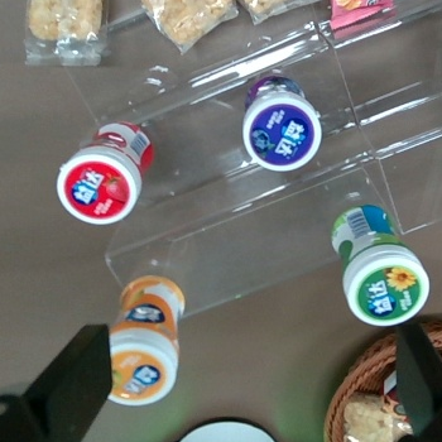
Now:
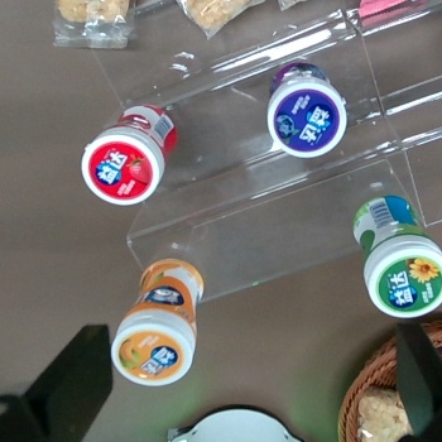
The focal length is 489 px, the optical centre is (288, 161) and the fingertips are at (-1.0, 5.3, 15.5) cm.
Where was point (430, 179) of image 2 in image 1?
[406, 187]
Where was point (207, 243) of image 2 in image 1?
[187, 257]
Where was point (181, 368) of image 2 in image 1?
[164, 385]
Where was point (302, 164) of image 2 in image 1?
[280, 176]
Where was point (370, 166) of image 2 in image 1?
[347, 174]
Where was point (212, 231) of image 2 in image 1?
[192, 246]
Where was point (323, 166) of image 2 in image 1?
[301, 177]
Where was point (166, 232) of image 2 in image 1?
[145, 249]
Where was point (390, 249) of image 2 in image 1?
[368, 259]
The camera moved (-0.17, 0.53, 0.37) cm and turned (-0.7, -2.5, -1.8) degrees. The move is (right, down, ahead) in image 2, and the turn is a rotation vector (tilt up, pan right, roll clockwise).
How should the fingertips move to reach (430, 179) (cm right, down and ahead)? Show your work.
Same point in image 1: (406, 187)
Lens distortion: small
With the camera's turn undone = (406, 187) rotated by (0.7, 2.5, 1.8) degrees = (428, 185)
Shift in y = 185 - 179 = 6 px, too small to triangulate
Depth ~ 38.3 cm
Right of the camera = (x - centre x) * depth / focal length = (430 - 288) * 38.3 / 489 = 11.1 cm
Down from the camera = (y - centre y) * depth / focal length = (179 - 161) * 38.3 / 489 = 1.4 cm
Offset = (right, down, depth) - fingertips = (11.1, 1.4, 38.3) - (-1.0, 5.3, 15.5) = (12.1, -3.9, 22.8) cm
Would closing now pinch that exact spot? no
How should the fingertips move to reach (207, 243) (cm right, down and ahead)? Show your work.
Same point in image 1: (187, 257)
Lens distortion: small
With the camera's turn undone = (187, 257) rotated by (0.7, 2.5, 1.8) degrees = (206, 247)
Shift in y = 247 - 243 = 4 px, too small to triangulate
Depth ~ 39.7 cm
Right of the camera = (x - centre x) * depth / focal length = (207 - 288) * 39.7 / 489 = -6.6 cm
Down from the camera = (y - centre y) * depth / focal length = (243 - 161) * 39.7 / 489 = 6.7 cm
Offset = (right, down, depth) - fingertips = (-6.6, 6.7, 39.7) - (-1.0, 5.3, 15.5) = (-5.6, 1.4, 24.2) cm
Would closing now pinch that exact spot? no
